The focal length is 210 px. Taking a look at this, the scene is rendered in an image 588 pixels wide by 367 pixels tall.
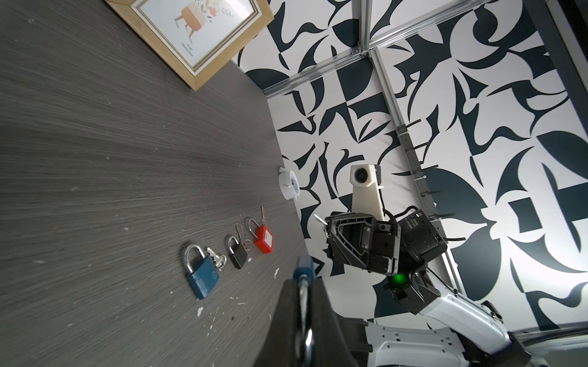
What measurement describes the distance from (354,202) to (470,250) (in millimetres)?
624

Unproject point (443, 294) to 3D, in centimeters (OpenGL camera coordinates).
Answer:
(24.3, -19.2, -35.3)

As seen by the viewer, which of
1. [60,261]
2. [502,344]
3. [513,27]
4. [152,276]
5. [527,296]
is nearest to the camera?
[60,261]

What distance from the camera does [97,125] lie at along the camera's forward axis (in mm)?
210

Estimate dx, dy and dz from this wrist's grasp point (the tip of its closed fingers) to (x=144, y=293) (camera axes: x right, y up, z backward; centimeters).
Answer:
(-15.7, -6.0, -11.3)

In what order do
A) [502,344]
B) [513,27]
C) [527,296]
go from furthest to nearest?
[513,27]
[527,296]
[502,344]

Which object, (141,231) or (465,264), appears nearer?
(141,231)

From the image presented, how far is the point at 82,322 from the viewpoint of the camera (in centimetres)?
16.0

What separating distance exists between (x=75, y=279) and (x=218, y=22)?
36.0 centimetres

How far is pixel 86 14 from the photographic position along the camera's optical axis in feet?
0.762

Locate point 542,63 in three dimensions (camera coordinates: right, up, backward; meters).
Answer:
(0.772, 0.337, -0.655)

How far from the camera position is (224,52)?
1.188ft

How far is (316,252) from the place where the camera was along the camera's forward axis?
80.8 cm

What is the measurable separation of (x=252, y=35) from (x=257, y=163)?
0.278 m

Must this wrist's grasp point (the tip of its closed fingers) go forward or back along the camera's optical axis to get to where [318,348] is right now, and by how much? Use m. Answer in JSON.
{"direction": "back", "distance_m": 0.036}

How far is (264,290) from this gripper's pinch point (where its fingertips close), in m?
0.364

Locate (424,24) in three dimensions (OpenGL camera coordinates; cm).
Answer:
(44.0, 50.6, -73.5)

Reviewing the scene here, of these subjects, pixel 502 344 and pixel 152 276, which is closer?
pixel 152 276

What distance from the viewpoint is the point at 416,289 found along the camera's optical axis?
0.333 meters

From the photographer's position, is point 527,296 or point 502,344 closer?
point 502,344

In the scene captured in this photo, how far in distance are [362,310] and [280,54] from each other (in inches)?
35.66

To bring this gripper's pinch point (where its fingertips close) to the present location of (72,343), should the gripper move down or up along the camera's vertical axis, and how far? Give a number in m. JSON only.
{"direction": "down", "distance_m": 0.065}

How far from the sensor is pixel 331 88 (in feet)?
2.701

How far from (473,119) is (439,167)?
0.599ft

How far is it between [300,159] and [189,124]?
53.1 centimetres

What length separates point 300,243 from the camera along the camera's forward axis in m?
0.701

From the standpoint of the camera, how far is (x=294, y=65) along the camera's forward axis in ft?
2.567
